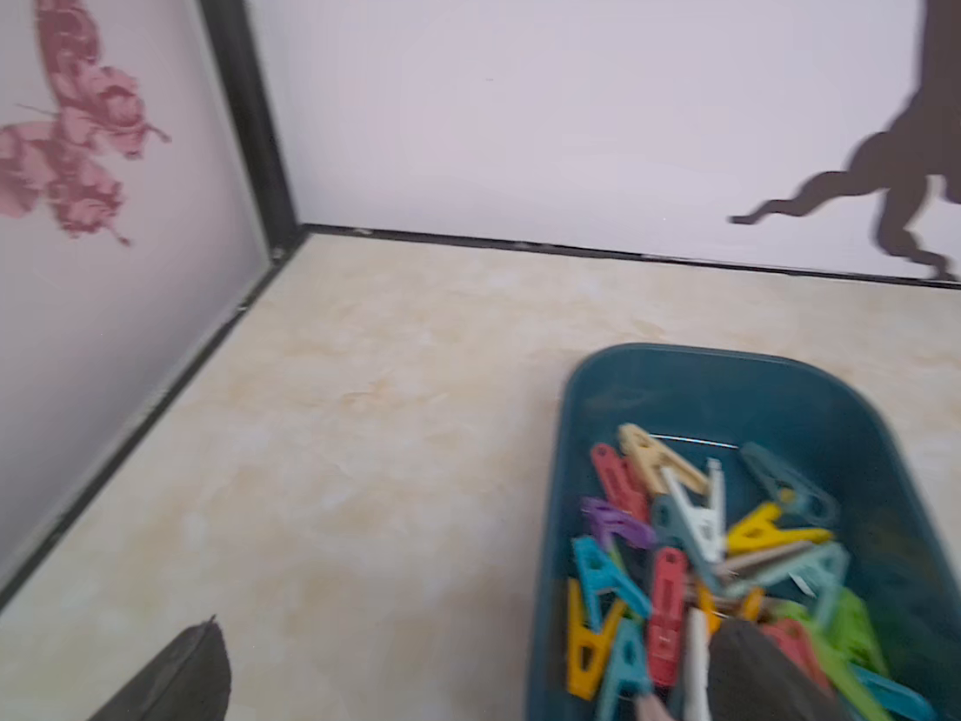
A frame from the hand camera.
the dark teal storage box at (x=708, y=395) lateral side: Right.
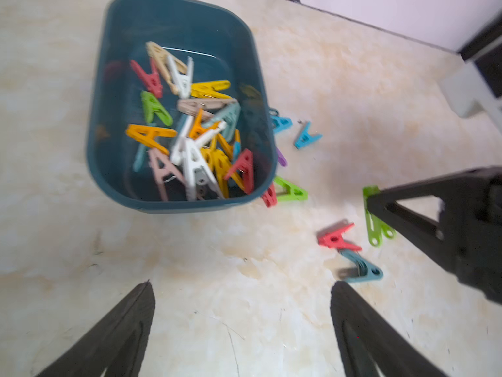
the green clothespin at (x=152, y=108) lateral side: Left.
